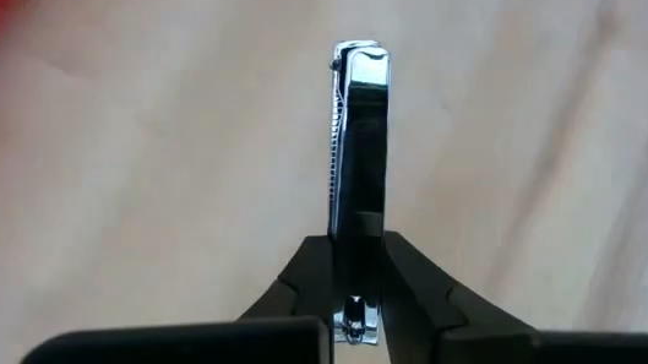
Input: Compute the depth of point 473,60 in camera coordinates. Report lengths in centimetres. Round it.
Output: 21 centimetres
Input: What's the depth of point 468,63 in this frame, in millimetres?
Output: 207 millimetres
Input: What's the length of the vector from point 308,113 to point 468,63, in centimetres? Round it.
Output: 9 centimetres
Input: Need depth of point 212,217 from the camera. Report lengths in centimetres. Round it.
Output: 20 centimetres
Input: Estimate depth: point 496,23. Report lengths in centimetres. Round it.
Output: 21 centimetres
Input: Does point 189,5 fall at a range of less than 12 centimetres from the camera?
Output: no
